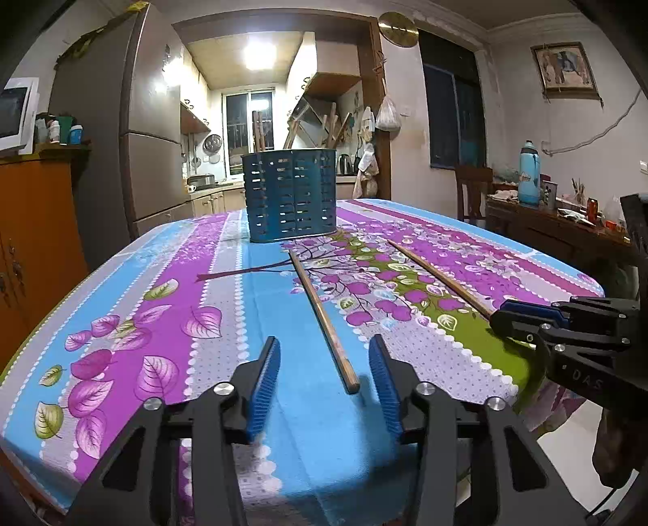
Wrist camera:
Input: How far away from the viewer does the floral tablecloth @ 227,283 sit (mm)? No need to be exact. Tell me briefly.
Output: That's 246 mm.
Input: How far away from the viewer does pixel 492,189 sit (mm)? No need to be exact. Tell me briefly.
Output: That's 1700 mm.
Input: How far away from the viewer does pixel 478,196 sit (mm)? No need to be exact. Tell me briefly.
Output: That's 1735 mm.
Input: How far away from the viewer does pixel 238,166 sit (mm)? No need to be exact. Tell me briefly.
Output: That's 3295 mm.
Input: How far away from the viewer does pixel 516,235 sit (mm)? No need to be exact. Tell me briefly.
Output: That's 874 mm.
Input: How far away from the viewer does pixel 497,451 sit (mm)? No need to be exact. Tell me briefly.
Output: That's 42 mm.
Input: What's the distance to pixel 433,323 from the camera position (mm)? No need to be exact. Tell me briefly.
Output: Its depth is about 170 mm.
Input: Now find how far the floral tablecloth @ 227,283 is from pixel 398,289. (Unit: mm) No need to be exact. Tell me briefly.
Output: Roughly 170 mm.
